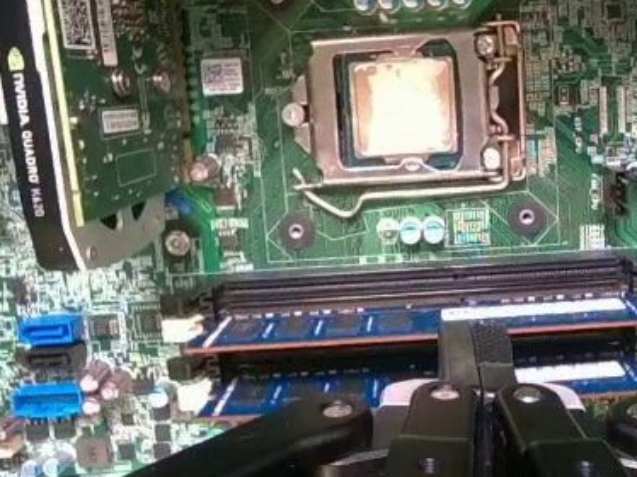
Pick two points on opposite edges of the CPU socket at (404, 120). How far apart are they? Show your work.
Real size ~ 7.4 cm
Endpoints: (293, 132), (523, 108)
Apparent size = sqrt((523 - 293)**2 + (132 - 108)**2) = 231 px
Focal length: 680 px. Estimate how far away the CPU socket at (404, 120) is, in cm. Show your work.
Depth = focal length * real size / apparent size = 680 * 7.4 / 231 = 21.8 cm
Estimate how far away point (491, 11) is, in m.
0.212
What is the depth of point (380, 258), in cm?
22.0
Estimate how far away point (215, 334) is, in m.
0.204
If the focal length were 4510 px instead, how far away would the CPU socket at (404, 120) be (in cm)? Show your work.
Depth = focal length * real size / apparent size = 4510 * 7.4 / 231 = 144.5 cm
